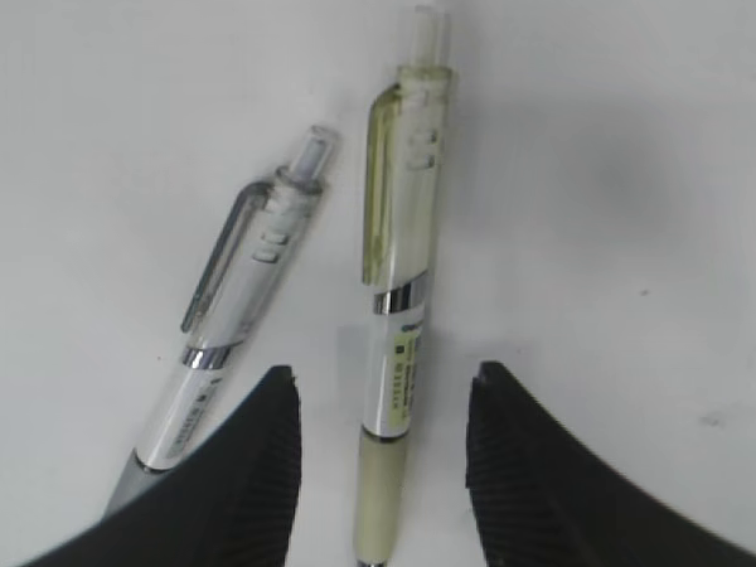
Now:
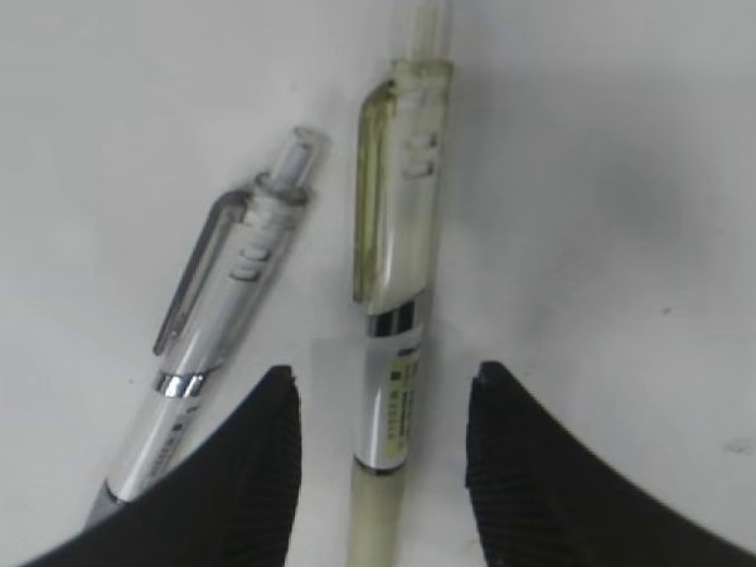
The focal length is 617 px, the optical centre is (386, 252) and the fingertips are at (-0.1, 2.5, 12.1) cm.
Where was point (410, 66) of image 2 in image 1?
[414, 71]
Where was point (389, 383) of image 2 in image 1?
[394, 356]
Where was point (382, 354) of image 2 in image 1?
[387, 329]
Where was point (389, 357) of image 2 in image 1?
[394, 332]
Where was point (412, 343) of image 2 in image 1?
[414, 320]
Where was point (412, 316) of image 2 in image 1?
[415, 295]
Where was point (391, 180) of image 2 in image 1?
[396, 171]
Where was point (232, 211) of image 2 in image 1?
[255, 200]
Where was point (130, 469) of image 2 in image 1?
[157, 438]
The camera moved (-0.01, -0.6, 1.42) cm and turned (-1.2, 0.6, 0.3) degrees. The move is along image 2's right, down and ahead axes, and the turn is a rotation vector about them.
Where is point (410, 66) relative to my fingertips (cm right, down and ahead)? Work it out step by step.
Same point in image 1: (414, 71)
Lens distortion: small
With the camera's turn undone = (414, 71) rotated by (1.2, -0.6, -0.3) degrees = (407, 57)
Shift in y = 57 - 66 = -9 px, too small to triangulate
Depth by eye ≈ 10.6 cm
Right of the camera = (x - centre x) * depth / focal length = (410 - 386) * 10.6 / 617 = 0.4 cm
Down from the camera = (y - centre y) * depth / focal length = (66 - 252) * 10.6 / 617 = -3.2 cm
From the fingertips = (right, down, depth) - fingertips = (0.4, -3.2, 10.6) - (-0.1, 2.5, 12.1) = (0.5, -5.7, -1.5) cm
Is that point where the fingertips would close? no
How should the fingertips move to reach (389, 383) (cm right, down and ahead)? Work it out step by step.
Same point in image 1: (394, 356)
Lens distortion: small
With the camera's turn undone = (394, 356) rotated by (1.2, -0.6, -0.3) degrees = (388, 343)
Shift in y = 343 - 383 = -40 px
Pixels from centre = 343 - 252 = 91 px
Depth = (focal length * move down - pixels from centre * move ahead) / shift = (617 * (-0.6) - 91 * 1.42) / (-40) = (-370.2 - 129.22) / (-40) = -499.42 / (-40) = 12.5 cm
Right of the camera = (x - centre x) * depth / focal length = (389 - 386) * 12.5 / 617 = 0.1 cm
Down from the camera = (y - centre y) * depth / focal length = (383 - 252) * 12.5 / 617 = 2.7 cm
From the fingertips = (right, down, depth) - fingertips = (0.1, 2.7, 12.5) - (-0.1, 2.5, 12.1) = (0.2, 0.2, 0.4) cm
Is that point where the fingertips would close? yes
